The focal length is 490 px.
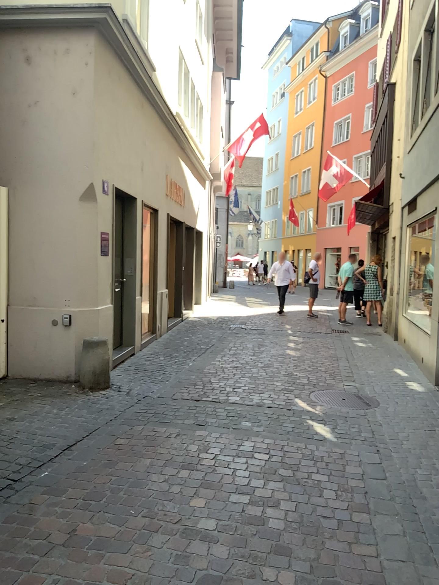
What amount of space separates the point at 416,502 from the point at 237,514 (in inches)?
44.4

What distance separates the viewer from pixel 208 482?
313 centimetres

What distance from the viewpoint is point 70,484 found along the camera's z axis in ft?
9.97

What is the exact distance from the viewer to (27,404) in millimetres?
4648

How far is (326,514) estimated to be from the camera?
2.81 metres

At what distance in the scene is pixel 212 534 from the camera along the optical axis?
2527 mm

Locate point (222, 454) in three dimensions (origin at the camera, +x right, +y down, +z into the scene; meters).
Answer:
(0.01, 1.20, 3.59)

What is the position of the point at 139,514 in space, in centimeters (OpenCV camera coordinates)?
(-45, 123, 269)

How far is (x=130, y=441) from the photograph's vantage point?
378 centimetres

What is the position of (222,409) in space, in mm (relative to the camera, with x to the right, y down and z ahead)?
(13, 1139, 4715)

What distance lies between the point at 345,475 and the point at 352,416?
4.51 ft

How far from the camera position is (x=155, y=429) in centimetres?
407

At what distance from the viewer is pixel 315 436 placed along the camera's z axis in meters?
4.07

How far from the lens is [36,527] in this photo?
8.34 feet
